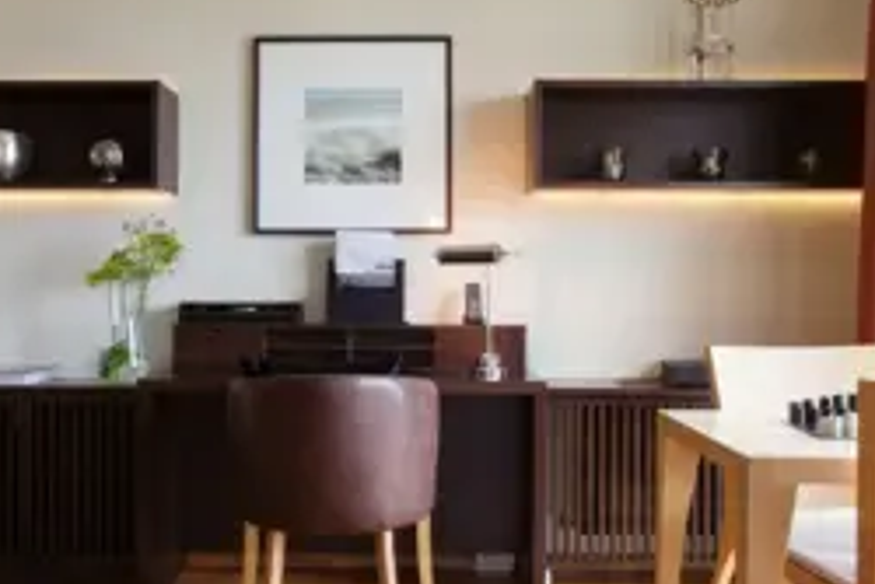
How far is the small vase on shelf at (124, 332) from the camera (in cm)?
432.2
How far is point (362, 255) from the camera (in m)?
4.23
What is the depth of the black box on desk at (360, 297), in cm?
421.3
